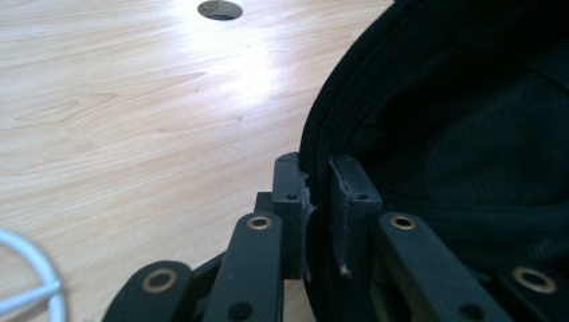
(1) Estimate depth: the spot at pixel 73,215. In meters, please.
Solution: 0.155 meters.
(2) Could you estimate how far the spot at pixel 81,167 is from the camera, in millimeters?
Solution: 175 millimeters.
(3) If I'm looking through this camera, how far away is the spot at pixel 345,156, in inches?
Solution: 4.2 inches.
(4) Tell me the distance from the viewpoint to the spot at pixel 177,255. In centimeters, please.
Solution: 15.0 centimeters.
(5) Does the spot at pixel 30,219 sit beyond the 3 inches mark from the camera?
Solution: Yes.
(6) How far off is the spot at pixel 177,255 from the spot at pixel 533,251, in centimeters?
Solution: 18.2 centimeters.
